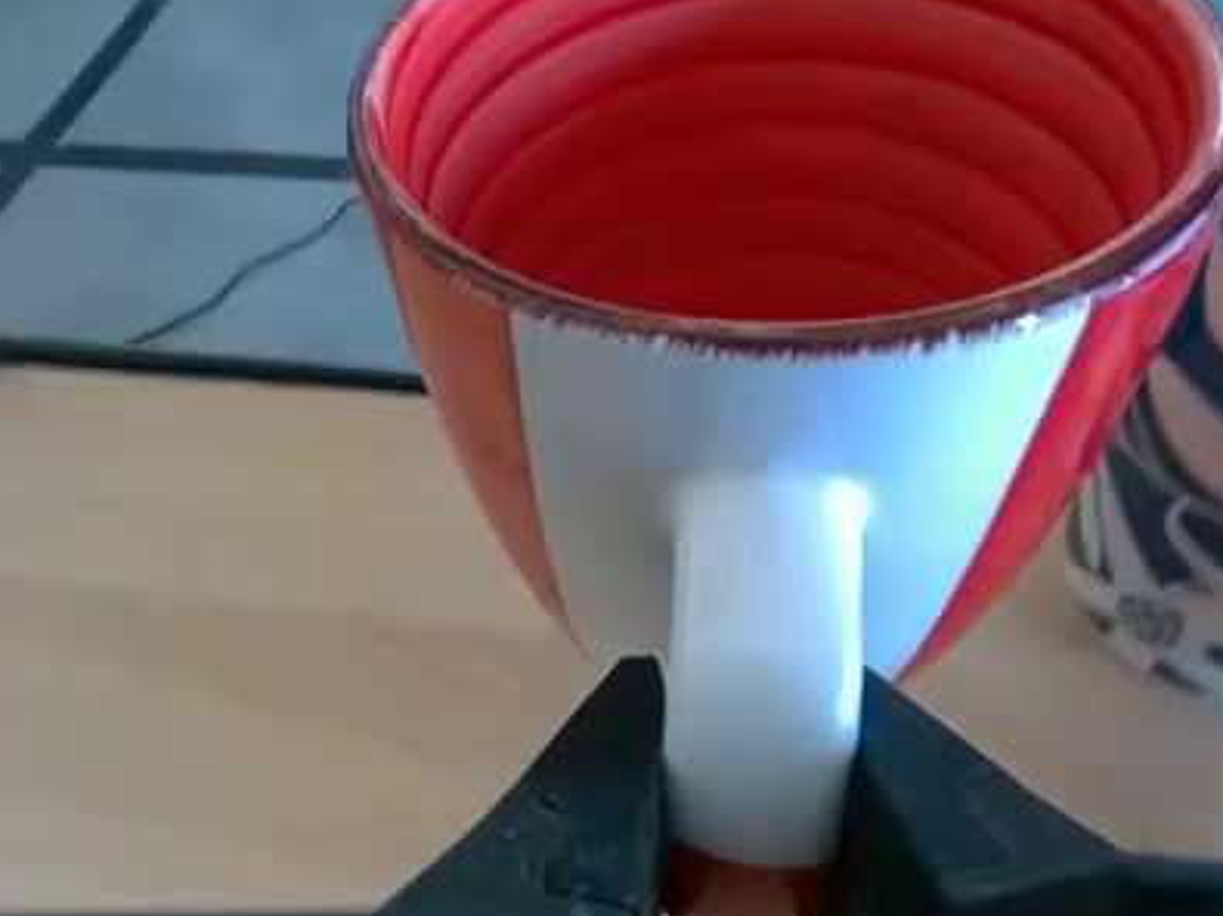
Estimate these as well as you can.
Prompt: wondering how long the white handle at (760, 669) is
Measure in centimetres.
Response: 3

Prompt: distance from camera to the red mug in centimetres?
Response: 14

